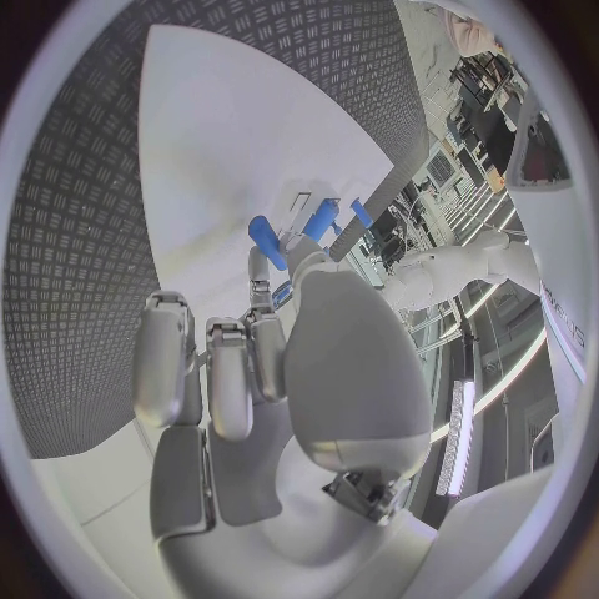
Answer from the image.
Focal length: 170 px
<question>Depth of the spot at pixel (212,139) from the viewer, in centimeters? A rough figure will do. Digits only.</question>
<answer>7</answer>
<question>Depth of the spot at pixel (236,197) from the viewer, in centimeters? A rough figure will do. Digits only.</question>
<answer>11</answer>
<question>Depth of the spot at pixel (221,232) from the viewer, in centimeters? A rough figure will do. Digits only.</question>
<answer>12</answer>
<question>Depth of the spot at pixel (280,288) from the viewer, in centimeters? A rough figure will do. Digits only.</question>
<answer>38</answer>
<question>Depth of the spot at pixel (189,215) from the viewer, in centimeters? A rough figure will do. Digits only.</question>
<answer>9</answer>
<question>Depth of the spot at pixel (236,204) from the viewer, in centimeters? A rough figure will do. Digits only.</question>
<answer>11</answer>
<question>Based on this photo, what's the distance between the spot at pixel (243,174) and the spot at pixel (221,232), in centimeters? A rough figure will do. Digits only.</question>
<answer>4</answer>
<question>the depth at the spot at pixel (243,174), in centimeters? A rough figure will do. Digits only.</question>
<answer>10</answer>
